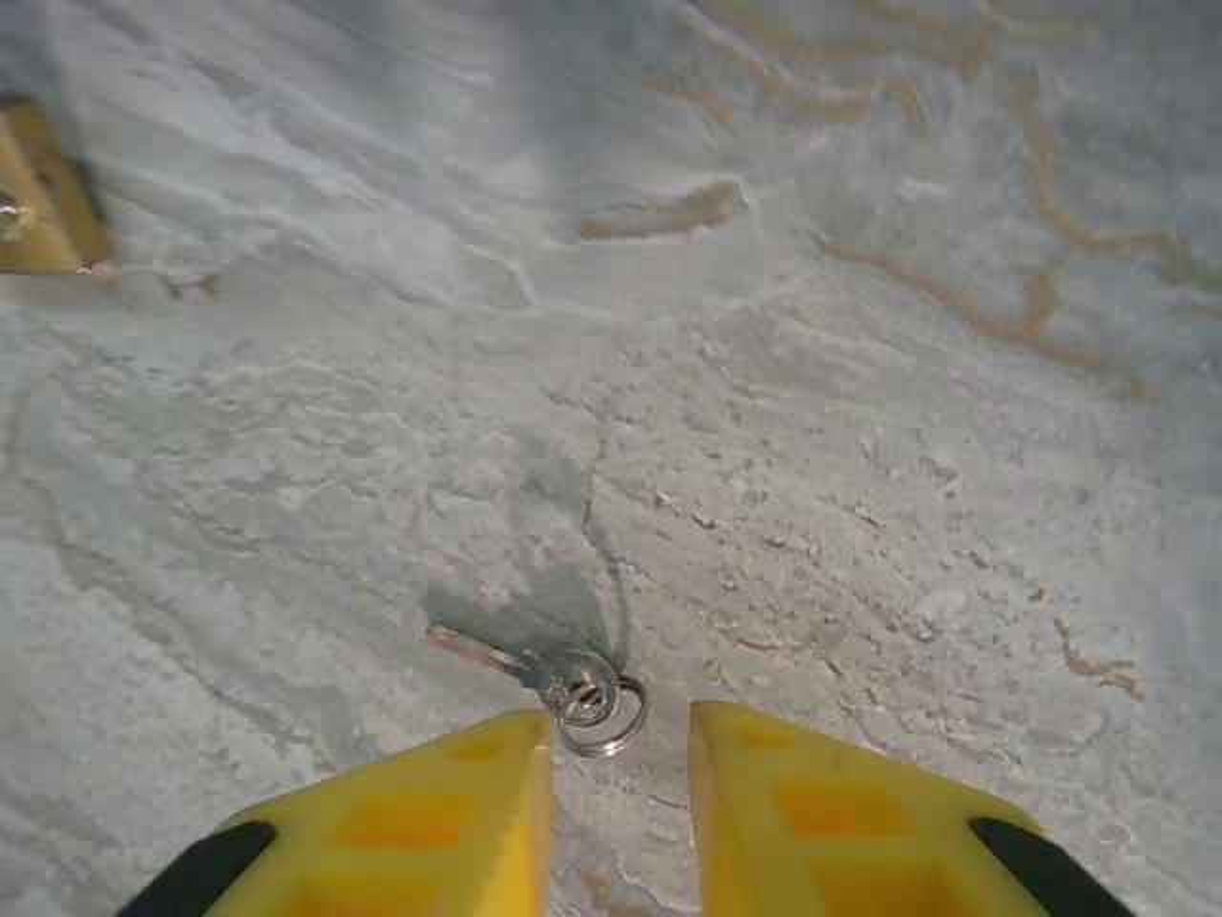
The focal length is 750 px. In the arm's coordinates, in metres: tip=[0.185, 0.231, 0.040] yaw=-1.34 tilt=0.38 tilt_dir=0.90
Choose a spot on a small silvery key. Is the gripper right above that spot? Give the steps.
Small silvery key: at (541, 667)
Spot straight below the gripper: (662, 653)
Error right in the picture ≈ -0.021 m
Error up in the picture ≈ -0.004 m
Picture right, in the arm's axes = (cos(yaw), sin(yaw)) = (cos(-1.34), sin(-1.34)) = (0.229, -0.973)
Picture up, in the arm's axes = (-sin(yaw), cos(yaw)) = (0.973, 0.229)
Move = error right * picture right + error up * picture up = -0.021 * (0.229, -0.973) + (-0.004) * (0.973, 0.229) = (-0.009, 0.020) m
Goal = tip + move = (0.185, 0.231) + (-0.009, 0.020) = (0.176, 0.251) m
Distance to move = sqrt((-0.009)^2 + 0.020^2) = 0.022 m
Lined up (within 0.02 m)? 0.022 >= 0.02, so no
